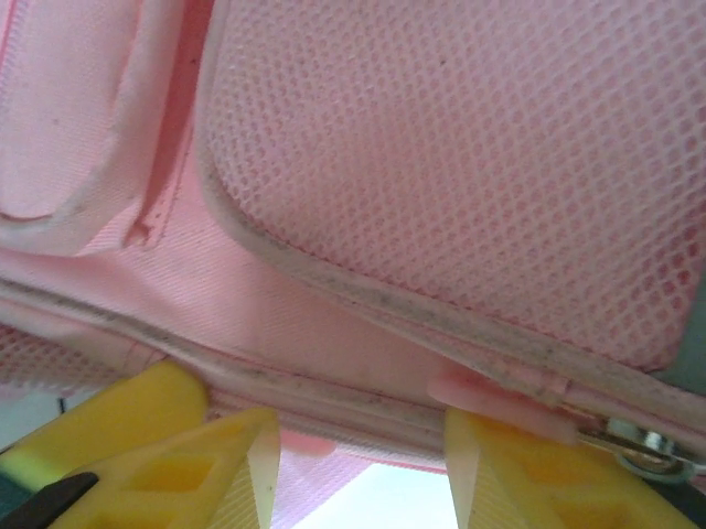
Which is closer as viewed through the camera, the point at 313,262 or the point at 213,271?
the point at 313,262

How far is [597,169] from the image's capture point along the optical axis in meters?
0.07

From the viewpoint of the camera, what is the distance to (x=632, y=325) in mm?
65

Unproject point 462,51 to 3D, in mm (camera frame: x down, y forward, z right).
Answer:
(-35, 70, 18)

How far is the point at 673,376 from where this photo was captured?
62mm

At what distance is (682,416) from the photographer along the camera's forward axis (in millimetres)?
61

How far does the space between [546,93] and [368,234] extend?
0.04 meters

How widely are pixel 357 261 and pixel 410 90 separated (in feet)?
0.10

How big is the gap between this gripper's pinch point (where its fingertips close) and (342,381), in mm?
11

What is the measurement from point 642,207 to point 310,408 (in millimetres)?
74

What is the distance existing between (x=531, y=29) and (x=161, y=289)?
94 mm

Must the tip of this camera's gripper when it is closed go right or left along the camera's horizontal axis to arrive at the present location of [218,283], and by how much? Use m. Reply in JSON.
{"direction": "left", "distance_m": 0.033}

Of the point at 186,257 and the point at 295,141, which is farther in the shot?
the point at 186,257

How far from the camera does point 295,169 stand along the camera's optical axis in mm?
78

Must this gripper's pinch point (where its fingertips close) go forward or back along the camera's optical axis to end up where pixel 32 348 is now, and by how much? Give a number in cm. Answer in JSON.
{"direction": "forward", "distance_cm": 2.3}

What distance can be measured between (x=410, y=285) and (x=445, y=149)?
23 millimetres

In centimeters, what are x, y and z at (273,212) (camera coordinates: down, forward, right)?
(-1.0, 7.9, -1.5)

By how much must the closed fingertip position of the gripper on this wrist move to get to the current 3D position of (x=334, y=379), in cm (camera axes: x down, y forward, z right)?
(-1.0, 0.3, -0.6)

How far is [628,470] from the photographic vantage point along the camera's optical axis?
2.48 inches

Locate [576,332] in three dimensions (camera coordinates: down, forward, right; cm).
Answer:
(1.0, 6.7, 3.5)

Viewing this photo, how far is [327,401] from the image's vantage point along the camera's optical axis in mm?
94

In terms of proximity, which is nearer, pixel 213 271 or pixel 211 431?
pixel 211 431

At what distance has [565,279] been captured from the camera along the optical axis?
6.8 cm

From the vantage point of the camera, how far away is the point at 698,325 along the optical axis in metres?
0.06

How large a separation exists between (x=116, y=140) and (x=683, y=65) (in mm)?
105
